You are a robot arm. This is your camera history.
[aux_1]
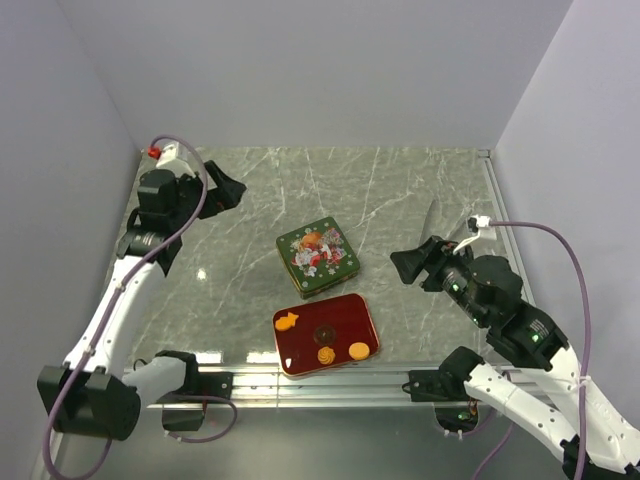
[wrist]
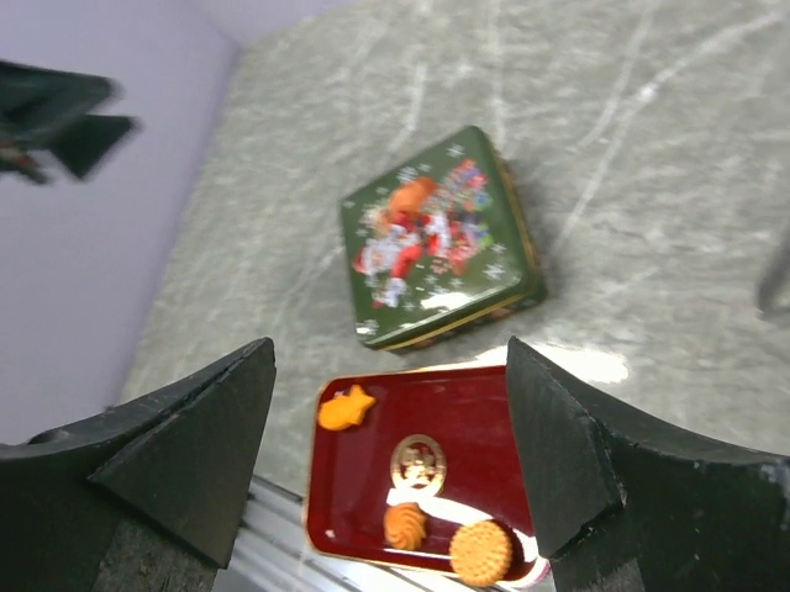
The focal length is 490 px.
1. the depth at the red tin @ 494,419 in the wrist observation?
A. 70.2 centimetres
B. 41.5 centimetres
B. 41.5 centimetres
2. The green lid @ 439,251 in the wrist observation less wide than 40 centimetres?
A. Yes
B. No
A. Yes
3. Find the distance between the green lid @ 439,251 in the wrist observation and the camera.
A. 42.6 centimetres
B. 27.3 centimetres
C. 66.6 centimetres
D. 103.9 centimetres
A. 42.6 centimetres
